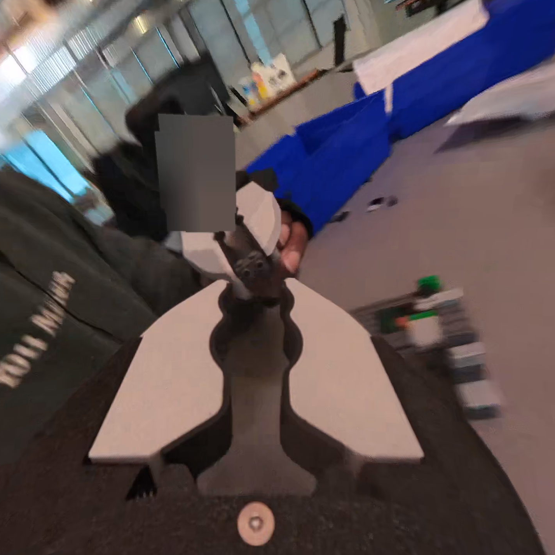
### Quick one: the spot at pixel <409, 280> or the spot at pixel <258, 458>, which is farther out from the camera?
It would be the spot at pixel <409, 280>.

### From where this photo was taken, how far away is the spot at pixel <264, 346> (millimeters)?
It's 337 millimetres away.

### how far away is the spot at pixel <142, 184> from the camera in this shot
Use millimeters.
1308 millimetres.

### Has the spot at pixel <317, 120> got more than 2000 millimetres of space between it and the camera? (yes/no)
no

